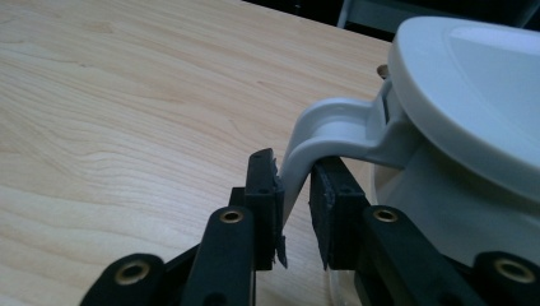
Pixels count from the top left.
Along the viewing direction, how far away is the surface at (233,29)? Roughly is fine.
Approximately 33 cm
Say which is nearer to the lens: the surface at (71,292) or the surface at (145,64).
The surface at (71,292)
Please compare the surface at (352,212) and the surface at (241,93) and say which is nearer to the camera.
The surface at (352,212)
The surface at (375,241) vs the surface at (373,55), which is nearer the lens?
The surface at (375,241)
